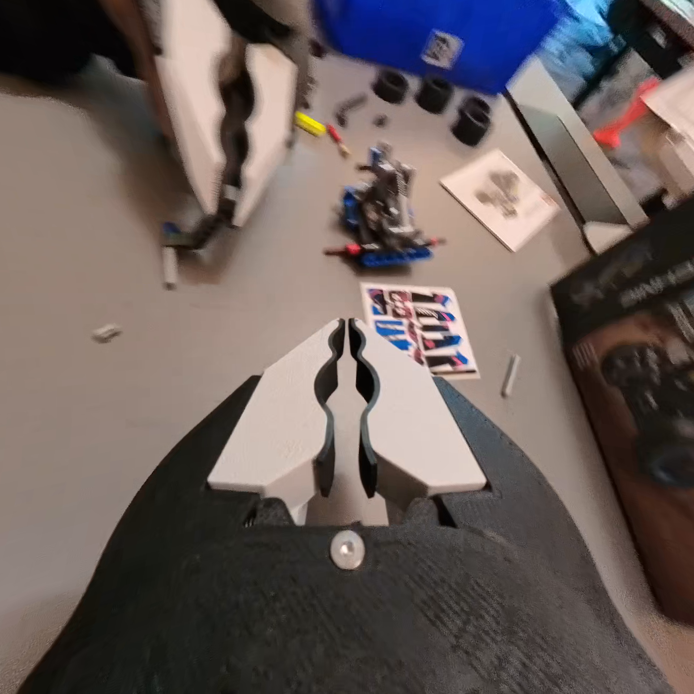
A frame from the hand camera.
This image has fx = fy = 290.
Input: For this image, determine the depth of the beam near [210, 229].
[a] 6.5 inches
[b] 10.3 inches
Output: a
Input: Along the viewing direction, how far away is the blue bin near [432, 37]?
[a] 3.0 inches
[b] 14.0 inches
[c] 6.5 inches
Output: b
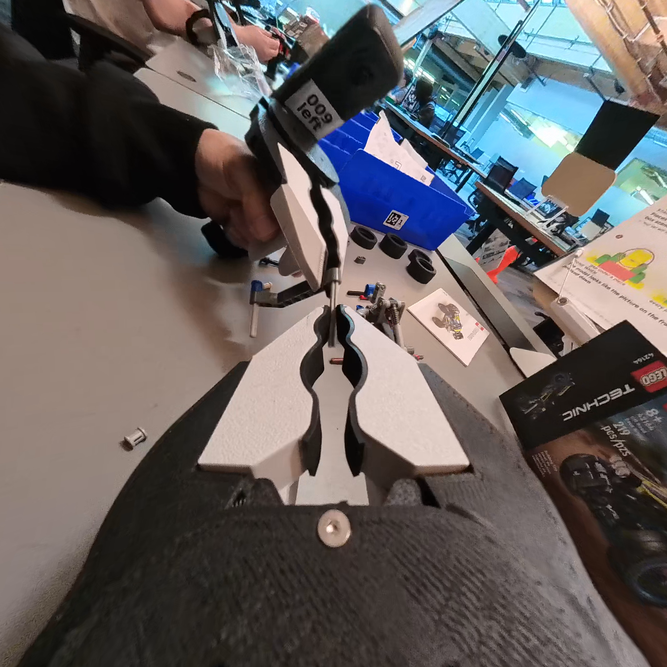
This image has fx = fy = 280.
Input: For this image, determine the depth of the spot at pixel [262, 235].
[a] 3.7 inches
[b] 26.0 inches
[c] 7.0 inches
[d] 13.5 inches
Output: c
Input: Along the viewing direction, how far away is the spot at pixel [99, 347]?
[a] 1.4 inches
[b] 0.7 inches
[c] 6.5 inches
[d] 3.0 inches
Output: c
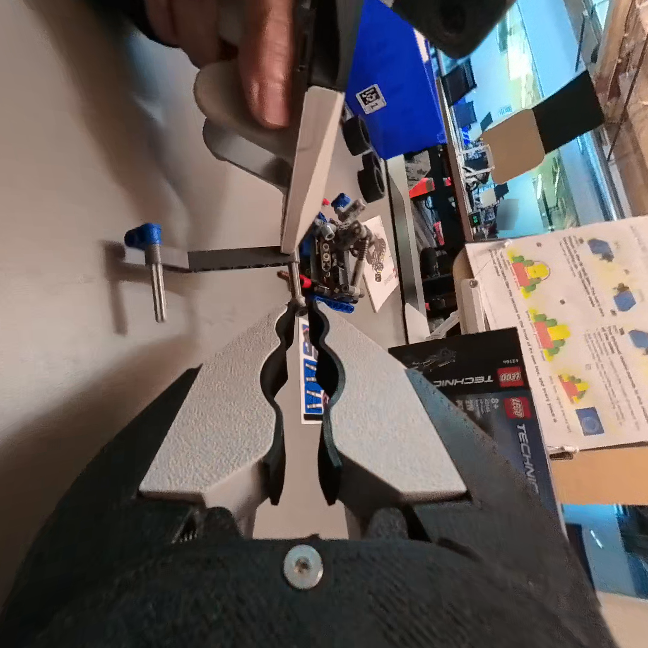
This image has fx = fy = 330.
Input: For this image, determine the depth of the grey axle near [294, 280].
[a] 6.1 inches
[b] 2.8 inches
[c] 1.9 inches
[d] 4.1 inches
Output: a
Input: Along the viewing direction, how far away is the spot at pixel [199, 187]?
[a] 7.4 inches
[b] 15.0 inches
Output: a
